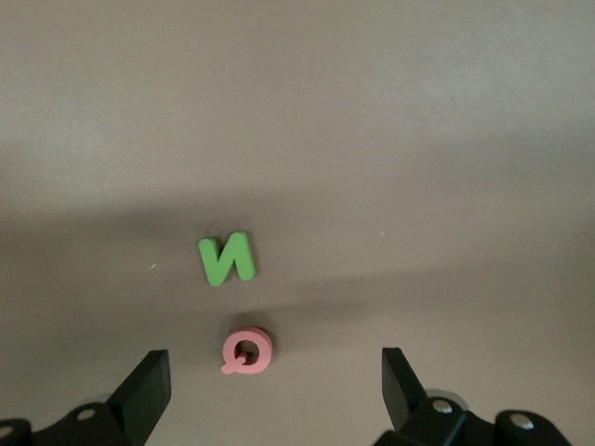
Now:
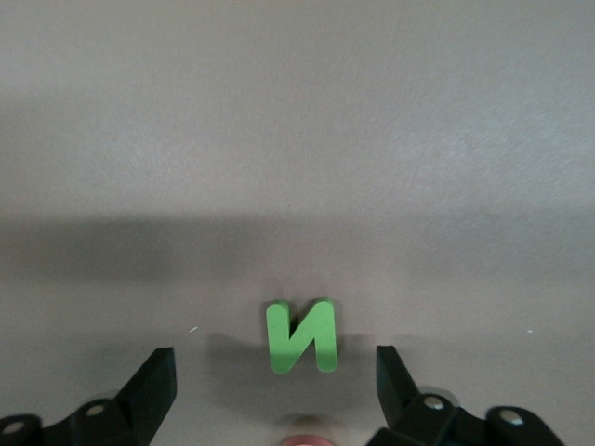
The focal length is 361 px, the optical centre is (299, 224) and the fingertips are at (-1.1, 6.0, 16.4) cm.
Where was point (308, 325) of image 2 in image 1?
[228, 250]
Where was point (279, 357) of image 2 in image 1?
[213, 275]
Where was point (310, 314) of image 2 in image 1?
[228, 242]
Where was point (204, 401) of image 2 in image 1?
[169, 314]
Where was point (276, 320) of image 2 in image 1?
[206, 250]
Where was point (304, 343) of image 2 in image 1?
[228, 263]
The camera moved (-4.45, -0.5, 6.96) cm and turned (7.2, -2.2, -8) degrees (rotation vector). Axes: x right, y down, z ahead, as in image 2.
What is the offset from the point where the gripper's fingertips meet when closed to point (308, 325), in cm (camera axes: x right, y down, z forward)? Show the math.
Same point in image 1: (228, 250)
Lens distortion: small
With the camera's turn undone = (228, 250) rotated by (-7.2, 2.2, 8) degrees = (235, 286)
Shift in x = 235 − 308 = -73 px
Pixels from centre = 235 − 299 = -64 px
Depth = (focal length × move right − pixels from centre × move ahead) ÷ shift = (361 × (-4.45) − (-64) × 6.96) ÷ (-73) = (-1606.45 − (-445.44)) ÷ (-73) = -1161.01 ÷ (-73) = 15.9 cm
Right of the camera = (x − centre x) × depth ÷ focal length = (308 − 299) × 15.9 ÷ 361 = 0.4 cm
Down from the camera = (y − centre y) × depth ÷ focal length = (325 − 224) × 15.9 ÷ 361 = 4.4 cm
Offset = (right, down, depth) − fingertips = (0.4, 4.4, 15.9) − (-1.1, 6.0, 16.4) = (1.5, -1.6, -0.5) cm
If I closed now, would that point be between the fingertips? maybe
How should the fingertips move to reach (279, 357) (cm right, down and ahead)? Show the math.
Same point in image 1: (213, 275)
Lens distortion: small
With the camera's turn undone = (213, 275) rotated by (-7.2, 2.2, 8) degrees = (216, 310)
Shift in x = 216 − 279 = -63 px
Pixels from centre = 216 − 299 = -83 px
Depth = (focal length × move right − pixels from centre × move ahead) ÷ shift = (361 × (-4.45) − (-83) × 6.96) ÷ (-63) = (-1606.45 − (-577.68)) ÷ (-63) = -1028.77 ÷ (-63) = 16.3 cm
Right of the camera = (x − centre x) × depth ÷ focal length = (279 − 299) × 16.3 ÷ 361 = -0.9 cm
Down from the camera = (y − centre y) × depth ÷ focal length = (357 − 224) × 16.3 ÷ 361 = 6.0 cm
Offset = (right, down, depth) − fingertips = (-0.9, 6.0, 16.3) − (-1.1, 6.0, 16.4) = (0.2, 0.0, -0.1) cm
If I closed now, would that point be between the fingertips? yes
